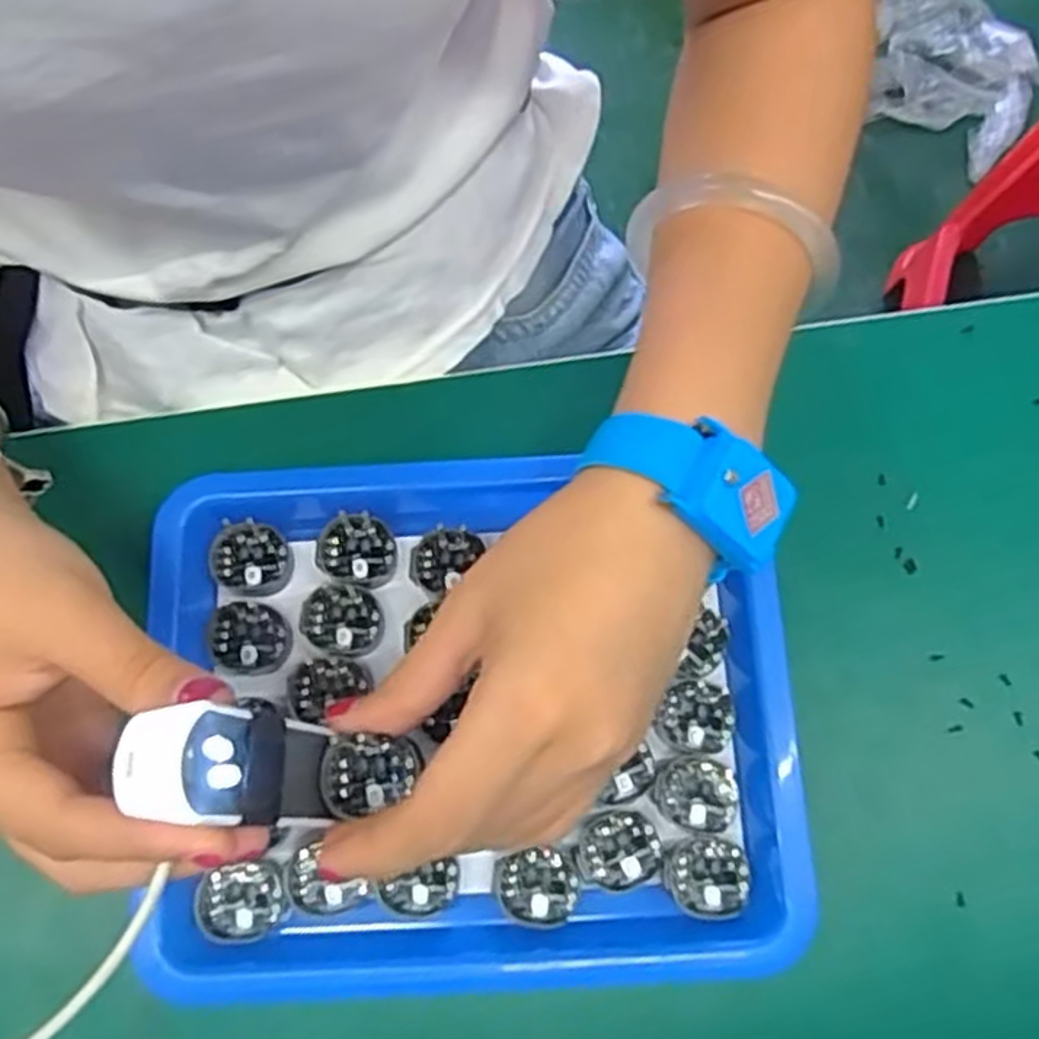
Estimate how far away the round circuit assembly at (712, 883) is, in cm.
31.6
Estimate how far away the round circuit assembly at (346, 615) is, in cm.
34.2
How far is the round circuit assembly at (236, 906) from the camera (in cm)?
31.4
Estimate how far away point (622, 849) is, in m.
0.317
